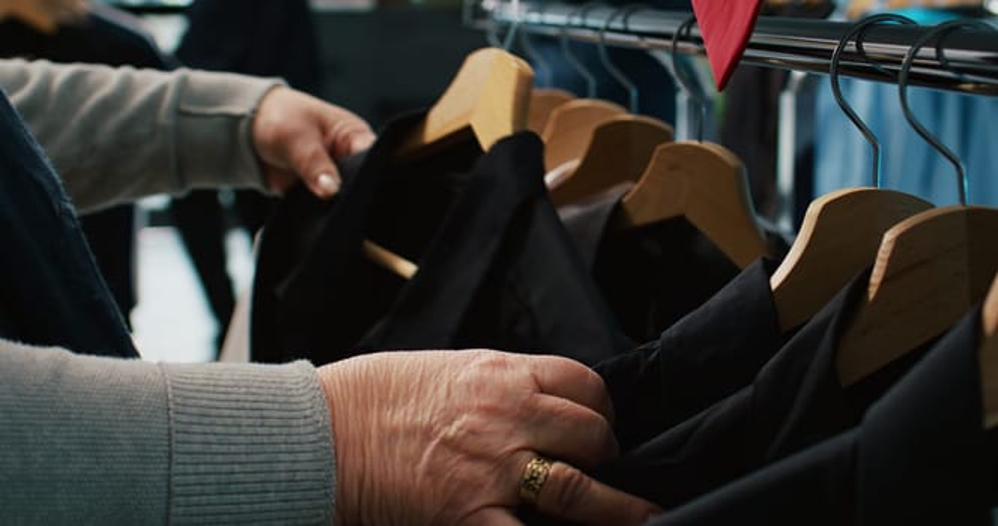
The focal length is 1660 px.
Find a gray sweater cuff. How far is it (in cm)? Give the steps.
Pixel: (218, 129)
Edge pixels: (211, 187), (226, 74)
Apparent size = √((226 − 211)² + (187 − 74)²) = 114 px
Actual size ≈ 10.2 cm
Depth = focal length × actual size ÷ apparent size = 1660 × 10.2 ÷ 114 = 148.5 cm
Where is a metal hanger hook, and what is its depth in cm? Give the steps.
Pixel: (904, 93)
Edge pixels: (932, 29), (962, 205)
Apparent size = √((962 − 932)² + (205 − 29)²) = 179 px
Actual size ≈ 9.8 cm
Depth = focal length × actual size ÷ apparent size = 1660 × 9.8 ÷ 179 = 90.9 cm
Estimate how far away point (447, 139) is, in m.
1.323
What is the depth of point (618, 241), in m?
1.238
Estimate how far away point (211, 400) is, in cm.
93.8
